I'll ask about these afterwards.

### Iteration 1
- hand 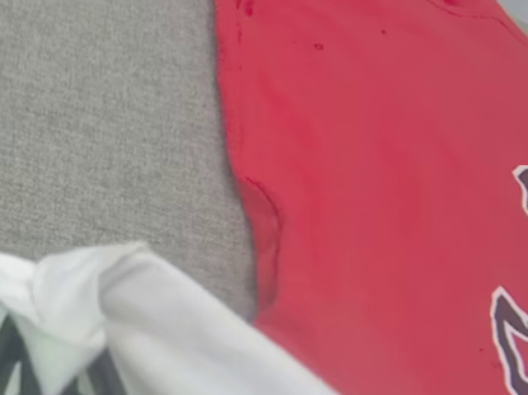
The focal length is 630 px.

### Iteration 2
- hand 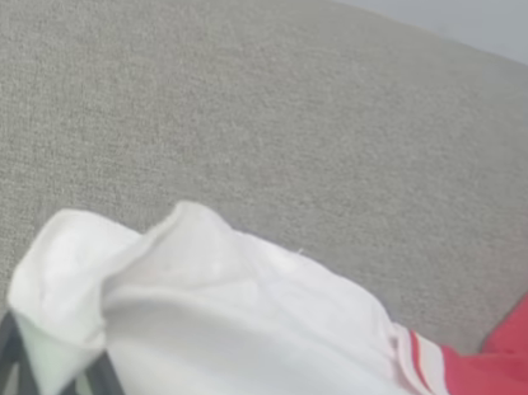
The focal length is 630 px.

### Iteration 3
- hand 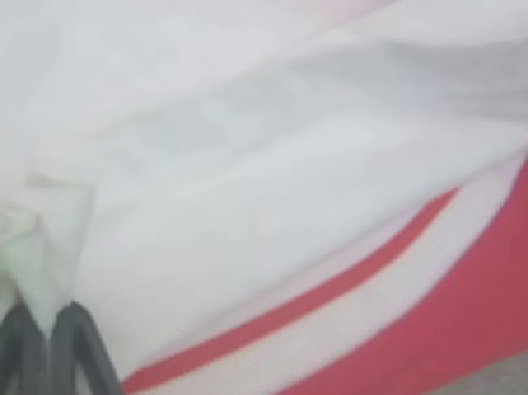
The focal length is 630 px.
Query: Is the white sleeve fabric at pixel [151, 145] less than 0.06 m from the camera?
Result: no
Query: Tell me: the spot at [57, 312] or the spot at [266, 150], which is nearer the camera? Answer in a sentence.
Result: Of the spot at [57, 312] and the spot at [266, 150], the camera is closer to the spot at [57, 312].
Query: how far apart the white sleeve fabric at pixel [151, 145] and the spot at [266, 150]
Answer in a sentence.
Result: In the real scene, the white sleeve fabric at pixel [151, 145] and the spot at [266, 150] are separated by 0.025 m, point to point.
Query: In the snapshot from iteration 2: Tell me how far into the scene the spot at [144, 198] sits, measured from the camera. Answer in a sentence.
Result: Measured from the camera, the spot at [144, 198] is 0.236 m away.
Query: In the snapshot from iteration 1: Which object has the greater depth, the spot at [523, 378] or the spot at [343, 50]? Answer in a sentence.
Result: Looking at the spot at [523, 378] and the spot at [343, 50], the one further back is the spot at [343, 50].
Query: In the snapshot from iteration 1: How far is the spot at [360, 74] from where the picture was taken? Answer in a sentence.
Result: The spot at [360, 74] lies at roughly 0.298 m from the camera.
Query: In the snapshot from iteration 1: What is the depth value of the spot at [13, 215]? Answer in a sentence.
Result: The camera is separated from the spot at [13, 215] by 0.161 m.
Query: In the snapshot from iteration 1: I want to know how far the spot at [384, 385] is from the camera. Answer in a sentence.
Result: The camera's distance to the spot at [384, 385] comes out to 0.191 m.
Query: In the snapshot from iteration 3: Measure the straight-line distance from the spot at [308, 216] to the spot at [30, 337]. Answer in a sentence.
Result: distance from the spot at [308, 216] to the spot at [30, 337] is roughly 0.064 m
